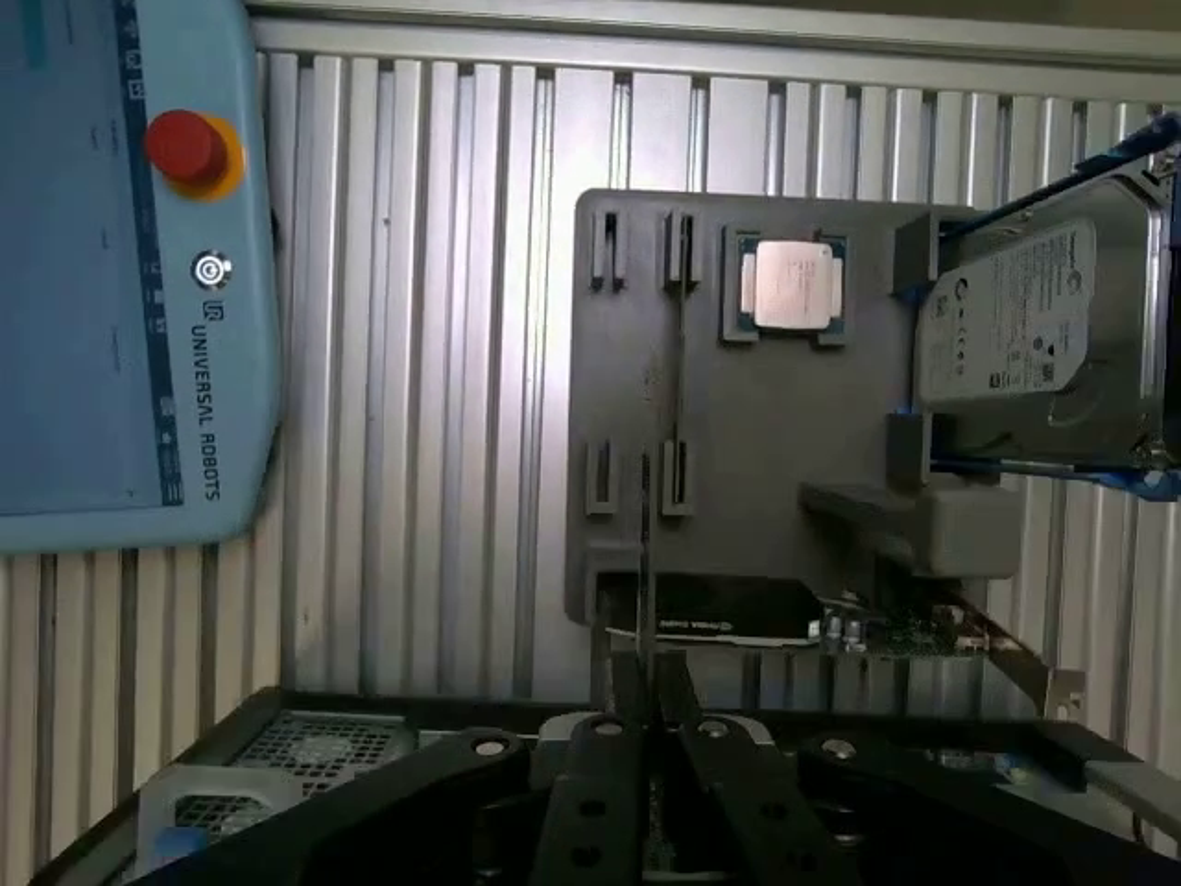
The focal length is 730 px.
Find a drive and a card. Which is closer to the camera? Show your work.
Drive: pixel (1037, 333), depth ≈ 27.0 cm
Card: pixel (739, 615), depth ≈ 29.7 cm
Depths: 27.0 < 29.7
Answer: drive
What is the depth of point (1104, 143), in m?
0.378
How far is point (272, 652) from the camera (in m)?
0.364
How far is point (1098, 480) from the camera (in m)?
0.239
